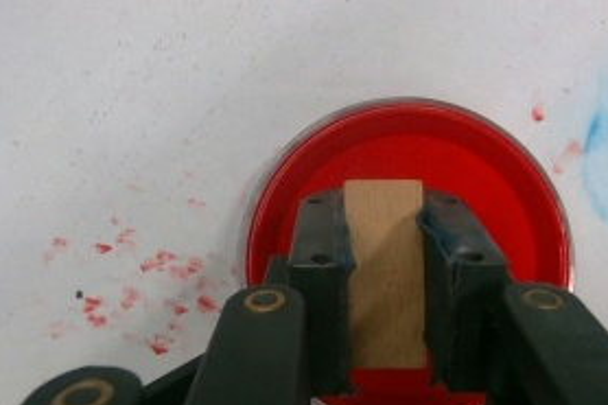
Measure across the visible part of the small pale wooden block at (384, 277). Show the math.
Actual span ≈ 3.9 cm
Edges: (382, 179), (387, 365)
Apparent span = √((387 − 382)² + (365 − 179)²) = 186 px
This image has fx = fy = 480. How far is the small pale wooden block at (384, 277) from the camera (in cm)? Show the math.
Depth = focal length × actual span / apparent span = 480 × 3.9 / 186 = 10.1 cm
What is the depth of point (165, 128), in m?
0.128
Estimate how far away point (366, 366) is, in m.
0.103
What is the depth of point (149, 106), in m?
0.129
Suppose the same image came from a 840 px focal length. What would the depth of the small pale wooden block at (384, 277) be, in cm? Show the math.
Depth = focal length × actual span / apparent span = 840 × 3.9 / 186 = 17.6 cm
